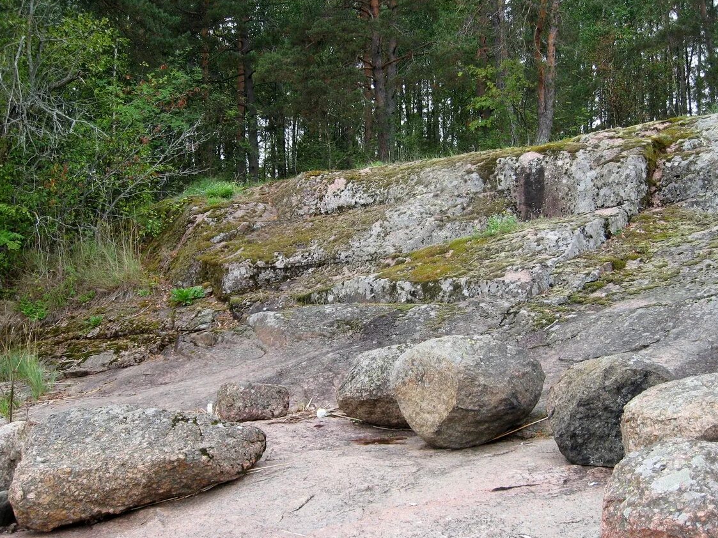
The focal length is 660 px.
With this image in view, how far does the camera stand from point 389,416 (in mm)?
4537

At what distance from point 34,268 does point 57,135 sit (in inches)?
87.6

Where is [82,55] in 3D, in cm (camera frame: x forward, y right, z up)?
(1148, -469, 361)

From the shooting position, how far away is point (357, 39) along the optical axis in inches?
692

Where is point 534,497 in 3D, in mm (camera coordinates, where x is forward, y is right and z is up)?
(2811, 753, -982)

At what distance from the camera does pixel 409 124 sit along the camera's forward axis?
27.6m

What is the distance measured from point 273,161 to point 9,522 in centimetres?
2177

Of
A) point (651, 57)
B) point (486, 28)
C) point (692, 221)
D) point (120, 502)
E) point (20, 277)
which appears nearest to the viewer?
point (120, 502)

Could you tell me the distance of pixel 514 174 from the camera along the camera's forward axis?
7.96 meters

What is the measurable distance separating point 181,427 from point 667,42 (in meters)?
22.2

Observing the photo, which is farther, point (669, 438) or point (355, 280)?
point (355, 280)

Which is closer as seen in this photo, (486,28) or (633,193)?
(633,193)

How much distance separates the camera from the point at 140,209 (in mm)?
10661

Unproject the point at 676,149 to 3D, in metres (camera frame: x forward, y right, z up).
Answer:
(7.16, 3.45, 1.30)

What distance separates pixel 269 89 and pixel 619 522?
83.4ft

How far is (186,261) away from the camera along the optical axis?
912 centimetres

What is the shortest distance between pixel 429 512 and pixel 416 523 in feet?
0.35

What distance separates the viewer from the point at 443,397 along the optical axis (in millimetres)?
3746

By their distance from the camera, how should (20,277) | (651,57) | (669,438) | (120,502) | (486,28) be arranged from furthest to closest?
(651,57), (486,28), (20,277), (120,502), (669,438)

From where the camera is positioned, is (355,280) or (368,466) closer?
(368,466)

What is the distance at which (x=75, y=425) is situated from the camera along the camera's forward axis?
369cm

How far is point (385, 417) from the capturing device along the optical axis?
179 inches

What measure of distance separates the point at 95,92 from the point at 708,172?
9872mm
